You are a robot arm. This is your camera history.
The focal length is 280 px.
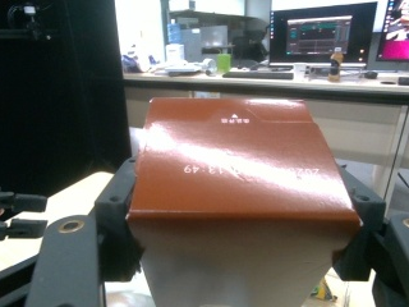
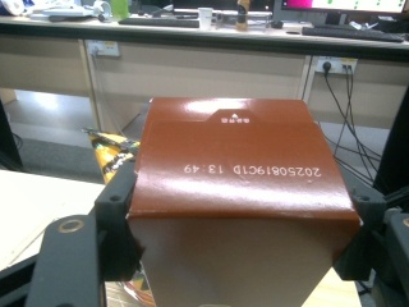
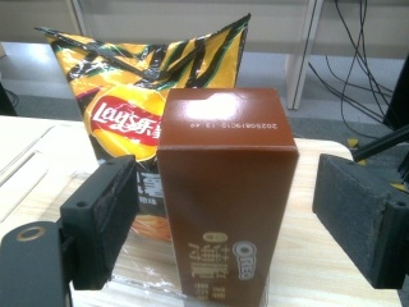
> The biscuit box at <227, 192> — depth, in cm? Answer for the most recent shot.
Maybe 11.4 cm.
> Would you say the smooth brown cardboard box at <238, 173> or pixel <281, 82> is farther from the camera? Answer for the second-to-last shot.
That's pixel <281, 82>.
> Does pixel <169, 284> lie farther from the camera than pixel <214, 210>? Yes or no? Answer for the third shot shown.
yes
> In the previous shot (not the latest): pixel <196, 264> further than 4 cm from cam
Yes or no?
yes
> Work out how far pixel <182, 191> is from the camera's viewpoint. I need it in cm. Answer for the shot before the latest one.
It's roughly 7.0 cm from the lens.
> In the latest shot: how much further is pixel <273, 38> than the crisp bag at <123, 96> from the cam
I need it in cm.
My estimate is 117.6 cm.
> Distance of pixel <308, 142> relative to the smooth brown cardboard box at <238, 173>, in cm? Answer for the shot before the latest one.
They're about 2.6 cm apart.
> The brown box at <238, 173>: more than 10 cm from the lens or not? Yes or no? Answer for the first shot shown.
no
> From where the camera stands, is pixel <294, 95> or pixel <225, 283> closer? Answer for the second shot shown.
Looks like pixel <225, 283>.
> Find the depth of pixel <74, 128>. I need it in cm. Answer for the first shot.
Pixel <74, 128> sits about 160.1 cm away.
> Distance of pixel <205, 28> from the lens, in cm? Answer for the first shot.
Estimated at 389.7 cm.
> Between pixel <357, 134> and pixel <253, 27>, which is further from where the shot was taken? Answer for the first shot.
Pixel <253, 27> is the farther one.
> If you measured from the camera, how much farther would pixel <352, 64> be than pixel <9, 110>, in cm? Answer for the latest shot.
My estimate is 52.3 cm.
